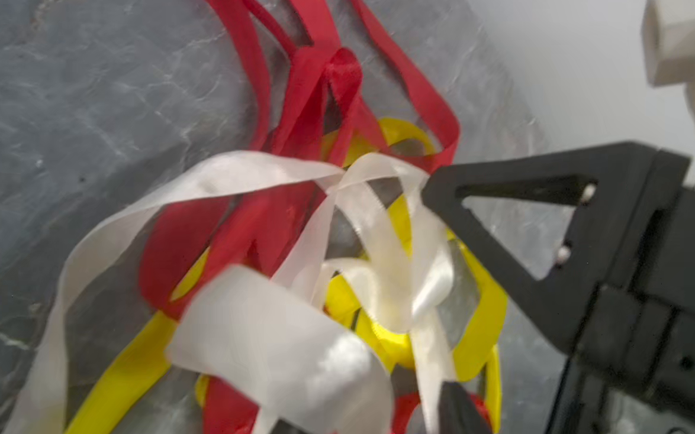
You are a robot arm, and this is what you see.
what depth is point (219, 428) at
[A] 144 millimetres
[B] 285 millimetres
A
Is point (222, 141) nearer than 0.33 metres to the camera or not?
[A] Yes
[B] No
A
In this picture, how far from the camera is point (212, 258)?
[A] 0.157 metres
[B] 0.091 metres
A
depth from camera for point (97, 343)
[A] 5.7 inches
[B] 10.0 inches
A
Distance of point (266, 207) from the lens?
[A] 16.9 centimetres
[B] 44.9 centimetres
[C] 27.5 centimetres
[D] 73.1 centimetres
A
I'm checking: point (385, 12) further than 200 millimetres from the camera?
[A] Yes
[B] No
A
